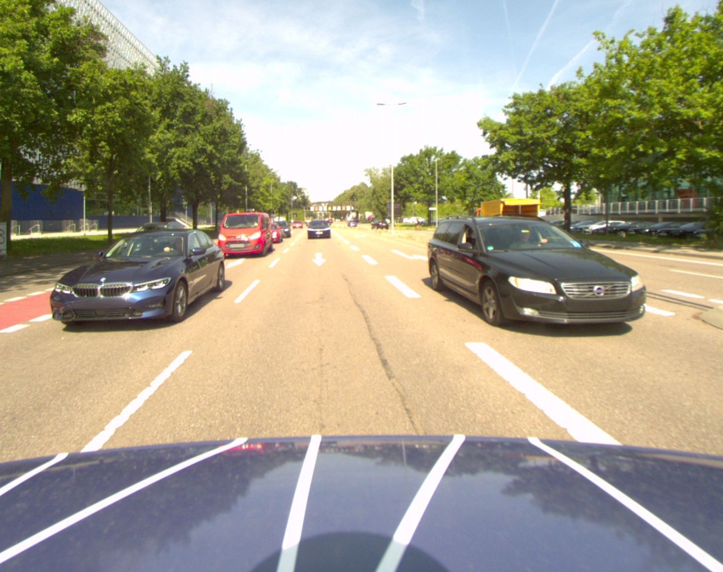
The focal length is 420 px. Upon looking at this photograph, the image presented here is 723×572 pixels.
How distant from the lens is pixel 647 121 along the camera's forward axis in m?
19.3

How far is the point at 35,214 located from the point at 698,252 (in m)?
50.1

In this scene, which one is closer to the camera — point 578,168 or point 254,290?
point 254,290

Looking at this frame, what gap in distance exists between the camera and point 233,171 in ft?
142

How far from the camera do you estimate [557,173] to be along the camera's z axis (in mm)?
31104

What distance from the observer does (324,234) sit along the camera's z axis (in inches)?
1314

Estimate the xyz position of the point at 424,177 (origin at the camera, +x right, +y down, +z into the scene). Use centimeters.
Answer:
(964, -1728, 6658)

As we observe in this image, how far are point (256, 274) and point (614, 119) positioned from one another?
751 inches

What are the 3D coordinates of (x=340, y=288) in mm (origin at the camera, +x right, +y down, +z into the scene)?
(-572, 27, 10119)

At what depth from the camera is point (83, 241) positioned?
93.4ft

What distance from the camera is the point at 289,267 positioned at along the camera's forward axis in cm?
1443

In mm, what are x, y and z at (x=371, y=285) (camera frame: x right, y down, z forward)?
(162, -45, 10426)

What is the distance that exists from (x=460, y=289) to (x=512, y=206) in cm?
2193

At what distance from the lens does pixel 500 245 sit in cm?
841

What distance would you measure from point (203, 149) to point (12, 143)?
18.8m

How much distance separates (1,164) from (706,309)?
23546 mm

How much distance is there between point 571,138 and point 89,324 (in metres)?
29.9

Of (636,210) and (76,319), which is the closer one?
(76,319)

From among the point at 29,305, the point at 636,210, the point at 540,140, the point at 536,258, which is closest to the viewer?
the point at 536,258

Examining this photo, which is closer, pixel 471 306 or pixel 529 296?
pixel 529 296

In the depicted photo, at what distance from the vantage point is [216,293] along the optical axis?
910 cm

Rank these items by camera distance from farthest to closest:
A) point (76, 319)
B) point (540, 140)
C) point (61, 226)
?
point (61, 226)
point (540, 140)
point (76, 319)

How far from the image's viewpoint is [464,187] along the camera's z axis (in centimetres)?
5043
